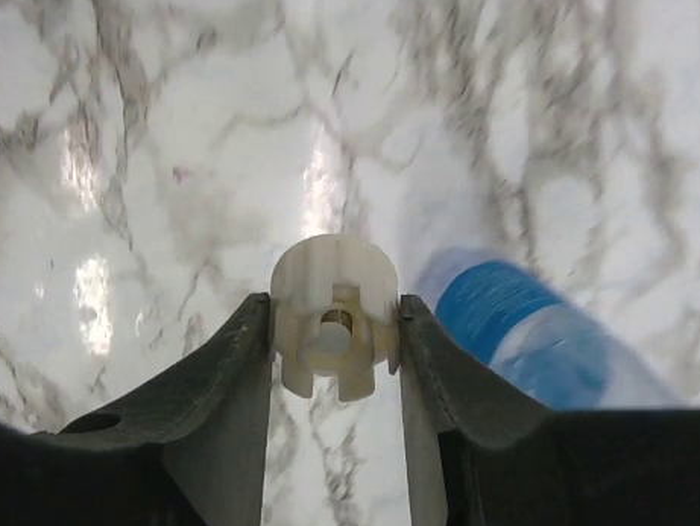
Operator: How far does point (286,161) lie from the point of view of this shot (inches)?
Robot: Seen from the camera, point (286,161) lies at a depth of 12.6 in.
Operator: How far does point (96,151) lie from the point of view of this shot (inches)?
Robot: Seen from the camera, point (96,151) lies at a depth of 11.8 in.
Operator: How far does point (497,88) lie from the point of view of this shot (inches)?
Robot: Seen from the camera, point (497,88) lies at a depth of 12.8 in.
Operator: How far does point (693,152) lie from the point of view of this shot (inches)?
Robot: Seen from the camera, point (693,152) lies at a depth of 14.2 in.
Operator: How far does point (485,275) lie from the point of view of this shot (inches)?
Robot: Seen from the camera, point (485,275) lies at a depth of 11.8 in.
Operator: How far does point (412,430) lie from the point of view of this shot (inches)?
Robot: Seen from the camera, point (412,430) lies at a depth of 4.7 in.
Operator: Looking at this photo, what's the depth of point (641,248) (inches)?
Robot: From where the picture was taken, point (641,248) is about 14.8 in away.
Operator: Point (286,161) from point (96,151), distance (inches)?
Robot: Between point (286,161) and point (96,151), the distance is 3.8 in.
